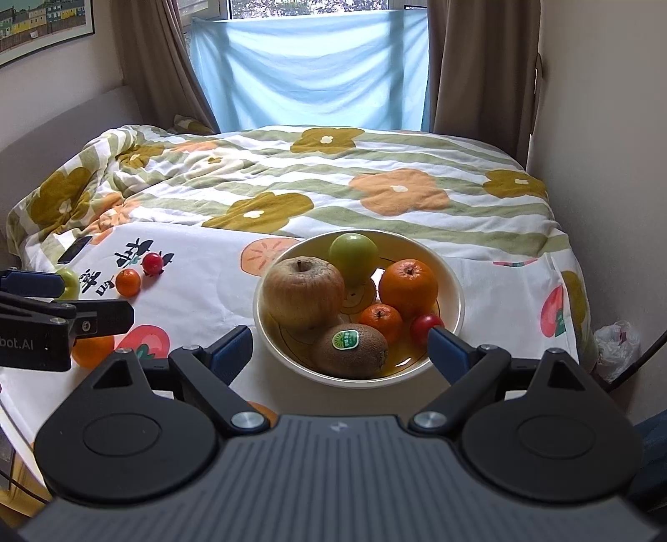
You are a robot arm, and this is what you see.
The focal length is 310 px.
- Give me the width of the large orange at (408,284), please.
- approx. 5.5cm
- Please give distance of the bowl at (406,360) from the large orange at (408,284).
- approx. 6.7cm
